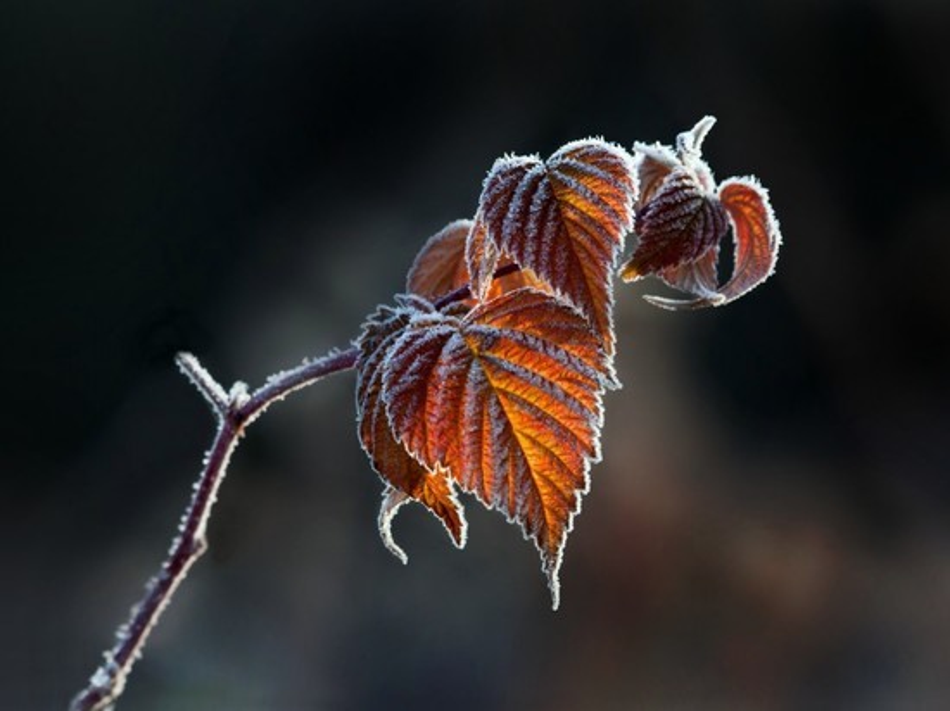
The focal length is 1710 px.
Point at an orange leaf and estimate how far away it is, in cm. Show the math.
Pixel: (505, 409)
Edges: (453, 316), (557, 603)
Span in the image = √((557 - 453)² + (603 - 316)²) = 305 px
Actual span ≈ 4.9 cm
Distance = focal length × actual span / span in the image = 1710 × 4.9 / 305 = 27.5 cm
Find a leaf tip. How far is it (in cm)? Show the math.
Pixel: (387, 518)
Edges: (391, 487), (403, 563)
Span in the image = √((403 - 391)² + (563 - 487)²) = 77 px
Actual span ≈ 1.3 cm
Distance = focal length × actual span / span in the image = 1710 × 1.3 / 77 = 28.9 cm
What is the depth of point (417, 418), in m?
0.274
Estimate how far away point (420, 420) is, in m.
0.275
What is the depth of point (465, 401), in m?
0.277
